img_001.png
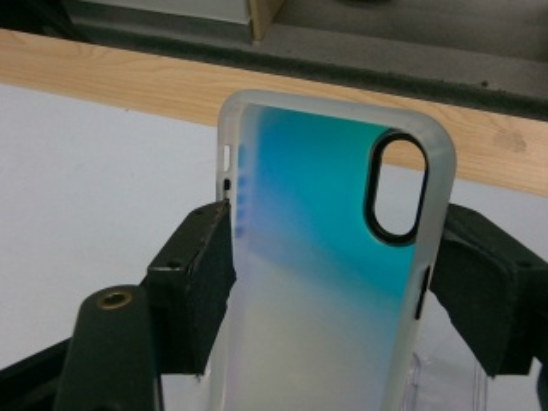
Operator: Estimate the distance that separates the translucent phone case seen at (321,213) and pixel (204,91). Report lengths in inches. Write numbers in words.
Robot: Ten inches
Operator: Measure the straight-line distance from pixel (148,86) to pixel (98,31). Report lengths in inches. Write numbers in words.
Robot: Fifty-five inches
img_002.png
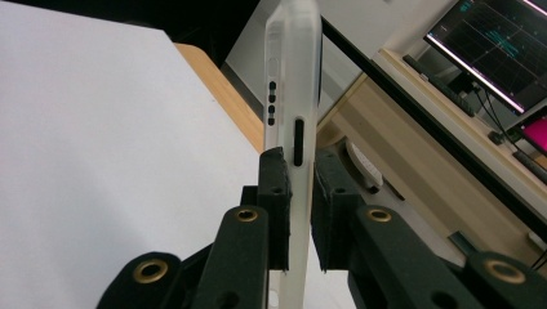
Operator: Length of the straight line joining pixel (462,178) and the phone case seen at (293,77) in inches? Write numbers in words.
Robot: Fifty-two inches
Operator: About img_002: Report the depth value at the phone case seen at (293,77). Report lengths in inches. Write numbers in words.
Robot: Three inches
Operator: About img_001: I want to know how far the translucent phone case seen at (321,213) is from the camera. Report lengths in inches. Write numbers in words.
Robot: Four inches
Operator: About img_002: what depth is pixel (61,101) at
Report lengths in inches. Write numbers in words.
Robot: Twelve inches
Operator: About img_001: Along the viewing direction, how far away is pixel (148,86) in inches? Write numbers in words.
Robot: Fourteen inches
